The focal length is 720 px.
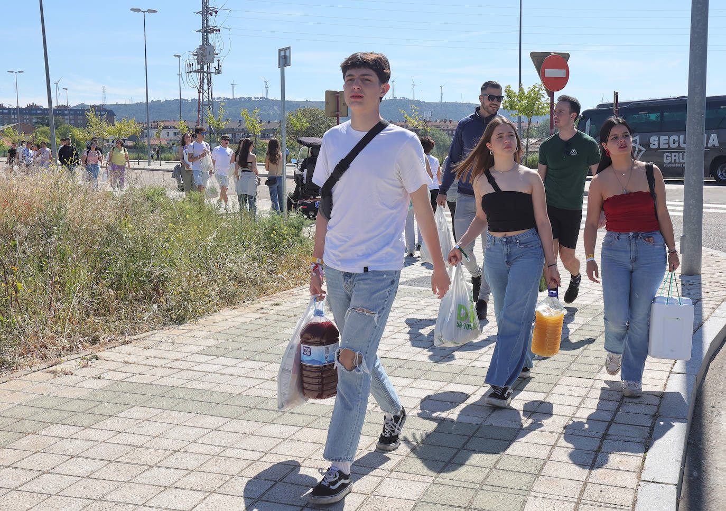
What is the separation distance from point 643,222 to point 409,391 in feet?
6.09

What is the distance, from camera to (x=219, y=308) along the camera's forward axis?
23.2 feet

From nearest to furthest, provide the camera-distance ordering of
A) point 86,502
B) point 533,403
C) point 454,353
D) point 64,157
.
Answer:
point 86,502
point 533,403
point 454,353
point 64,157

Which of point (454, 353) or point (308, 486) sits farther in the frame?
point (454, 353)

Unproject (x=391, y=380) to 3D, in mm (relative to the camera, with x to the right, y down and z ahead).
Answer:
(193, 856, 4898)

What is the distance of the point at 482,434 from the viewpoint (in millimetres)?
3912

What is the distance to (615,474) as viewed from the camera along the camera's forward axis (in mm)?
3355

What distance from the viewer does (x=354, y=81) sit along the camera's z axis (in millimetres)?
3188

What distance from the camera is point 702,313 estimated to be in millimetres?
6492

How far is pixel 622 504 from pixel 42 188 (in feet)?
21.4

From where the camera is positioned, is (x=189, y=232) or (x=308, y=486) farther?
(x=189, y=232)

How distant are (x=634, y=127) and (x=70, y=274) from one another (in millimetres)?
27354

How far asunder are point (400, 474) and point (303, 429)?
0.80 meters

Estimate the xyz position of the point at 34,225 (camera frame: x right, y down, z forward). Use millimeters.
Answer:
(-3106, -279, 6766)

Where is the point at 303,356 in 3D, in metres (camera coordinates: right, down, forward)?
(-0.29, 0.49, 3.48)

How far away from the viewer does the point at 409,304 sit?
734cm

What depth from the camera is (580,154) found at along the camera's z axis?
6270 mm

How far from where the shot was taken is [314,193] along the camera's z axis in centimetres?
444

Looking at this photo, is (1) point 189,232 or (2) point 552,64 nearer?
(1) point 189,232

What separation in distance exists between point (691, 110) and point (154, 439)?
7263 millimetres

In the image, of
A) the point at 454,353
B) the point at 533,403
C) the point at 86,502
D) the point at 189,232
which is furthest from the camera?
the point at 189,232

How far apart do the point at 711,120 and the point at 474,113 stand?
922 inches

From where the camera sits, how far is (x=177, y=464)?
3.49m
